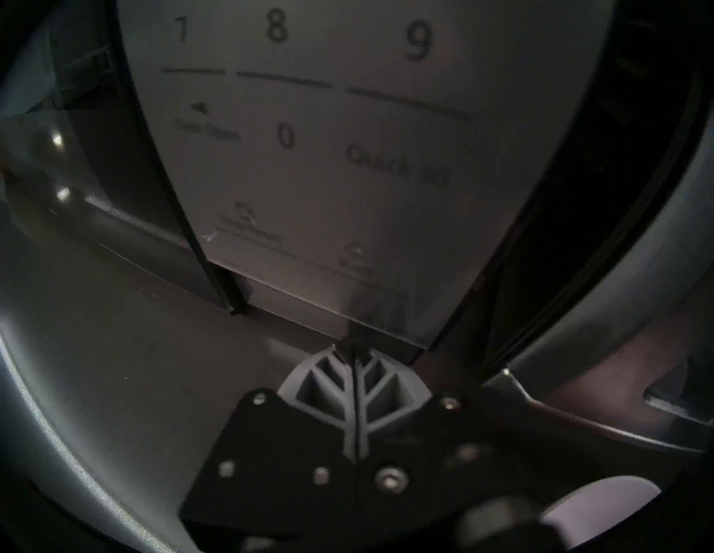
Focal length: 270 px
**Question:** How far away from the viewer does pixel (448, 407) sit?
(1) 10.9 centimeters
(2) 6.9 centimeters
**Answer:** (2)

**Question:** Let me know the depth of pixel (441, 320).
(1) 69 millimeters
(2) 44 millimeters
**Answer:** (1)

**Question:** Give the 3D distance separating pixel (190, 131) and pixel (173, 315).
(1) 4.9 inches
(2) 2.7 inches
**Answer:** (1)

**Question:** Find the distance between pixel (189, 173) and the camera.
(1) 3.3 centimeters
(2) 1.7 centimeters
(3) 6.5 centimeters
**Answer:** (3)

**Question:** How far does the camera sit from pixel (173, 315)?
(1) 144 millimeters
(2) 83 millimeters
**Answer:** (1)

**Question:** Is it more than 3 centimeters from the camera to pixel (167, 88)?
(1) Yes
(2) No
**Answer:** (1)

